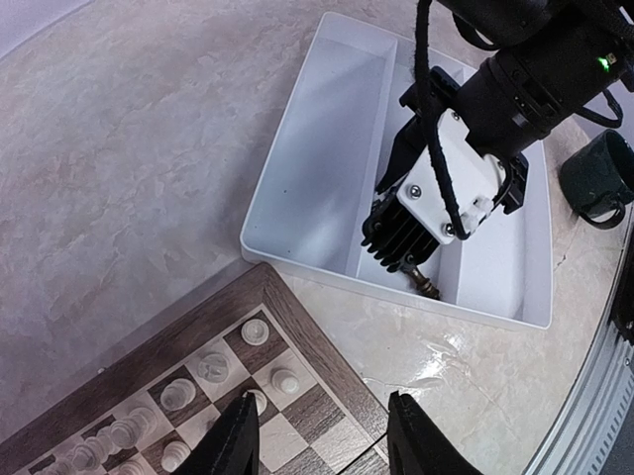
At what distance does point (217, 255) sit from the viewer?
248mm

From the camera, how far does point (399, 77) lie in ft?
1.119

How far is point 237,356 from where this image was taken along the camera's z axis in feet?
0.675

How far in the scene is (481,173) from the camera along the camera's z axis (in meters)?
0.173

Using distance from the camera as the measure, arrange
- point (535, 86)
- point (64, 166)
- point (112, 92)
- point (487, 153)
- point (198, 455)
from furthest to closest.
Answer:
1. point (112, 92)
2. point (64, 166)
3. point (487, 153)
4. point (535, 86)
5. point (198, 455)

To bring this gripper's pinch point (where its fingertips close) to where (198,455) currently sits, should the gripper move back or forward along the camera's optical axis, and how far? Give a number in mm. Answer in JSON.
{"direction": "back", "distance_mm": 33}

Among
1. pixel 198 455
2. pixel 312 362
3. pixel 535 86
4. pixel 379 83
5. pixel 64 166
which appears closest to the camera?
pixel 198 455

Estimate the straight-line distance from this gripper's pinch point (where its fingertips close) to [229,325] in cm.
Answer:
13.0

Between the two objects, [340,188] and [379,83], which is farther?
[379,83]

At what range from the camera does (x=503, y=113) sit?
0.169m

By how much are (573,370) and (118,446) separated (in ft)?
1.348

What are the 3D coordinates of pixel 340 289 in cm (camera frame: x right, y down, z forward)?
(1.7, 3.8, 26.0)

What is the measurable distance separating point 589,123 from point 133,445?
0.697m

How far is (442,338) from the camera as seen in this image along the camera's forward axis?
0.265 metres

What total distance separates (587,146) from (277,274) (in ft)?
1.236

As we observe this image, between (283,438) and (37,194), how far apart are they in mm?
272

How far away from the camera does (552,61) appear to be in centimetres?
13.9

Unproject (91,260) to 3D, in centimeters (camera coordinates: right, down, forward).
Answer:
(-17.0, 1.7, 22.5)

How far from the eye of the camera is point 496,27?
0.434 ft

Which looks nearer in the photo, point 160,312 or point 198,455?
point 198,455

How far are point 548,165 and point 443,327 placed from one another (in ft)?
0.860

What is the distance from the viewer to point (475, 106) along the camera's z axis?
0.180 meters

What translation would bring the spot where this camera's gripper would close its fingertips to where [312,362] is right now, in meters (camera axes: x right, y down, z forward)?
(-0.005, 0.029, 0.120)

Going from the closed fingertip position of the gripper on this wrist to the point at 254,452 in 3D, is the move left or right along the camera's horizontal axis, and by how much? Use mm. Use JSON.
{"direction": "left", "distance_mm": 20}

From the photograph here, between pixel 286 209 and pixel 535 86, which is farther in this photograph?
pixel 286 209

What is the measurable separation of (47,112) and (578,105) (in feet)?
1.379

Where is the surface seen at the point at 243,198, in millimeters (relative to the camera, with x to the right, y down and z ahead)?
(-58, -31, 266)
